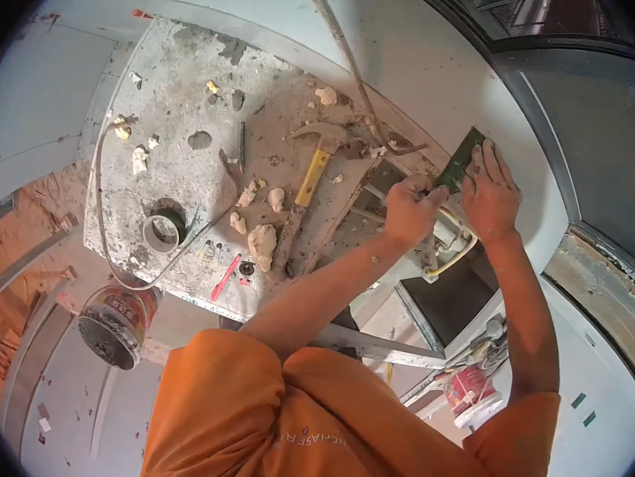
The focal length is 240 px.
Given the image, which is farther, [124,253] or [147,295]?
[147,295]

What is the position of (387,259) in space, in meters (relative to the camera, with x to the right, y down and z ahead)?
(0.102, 0.031, 0.344)

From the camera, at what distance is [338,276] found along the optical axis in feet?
1.07

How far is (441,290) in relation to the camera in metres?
1.62

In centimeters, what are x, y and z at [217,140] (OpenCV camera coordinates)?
(-18.0, -17.5, 38.6)

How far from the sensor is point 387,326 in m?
1.49

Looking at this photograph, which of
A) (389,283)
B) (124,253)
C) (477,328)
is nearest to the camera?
(124,253)

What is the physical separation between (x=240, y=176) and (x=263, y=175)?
4.1 cm

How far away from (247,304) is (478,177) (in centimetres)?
54.2

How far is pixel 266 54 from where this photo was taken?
32.8cm

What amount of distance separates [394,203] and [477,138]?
19.4 cm

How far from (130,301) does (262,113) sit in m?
0.82

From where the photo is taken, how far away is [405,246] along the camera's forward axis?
0.35 m

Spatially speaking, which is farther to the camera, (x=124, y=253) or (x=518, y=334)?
(x=124, y=253)

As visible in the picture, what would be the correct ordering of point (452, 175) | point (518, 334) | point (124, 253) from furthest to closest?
point (124, 253) > point (452, 175) > point (518, 334)

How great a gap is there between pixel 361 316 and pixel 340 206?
1214 millimetres

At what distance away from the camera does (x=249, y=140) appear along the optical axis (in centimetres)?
39.4

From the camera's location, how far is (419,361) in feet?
2.51

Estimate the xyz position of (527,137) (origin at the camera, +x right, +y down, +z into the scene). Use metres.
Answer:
(0.419, -0.210, 0.320)

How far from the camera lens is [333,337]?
63.6cm

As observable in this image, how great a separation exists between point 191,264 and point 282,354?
0.978 feet

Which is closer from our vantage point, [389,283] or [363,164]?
[363,164]

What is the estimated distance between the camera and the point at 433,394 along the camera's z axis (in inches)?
47.69
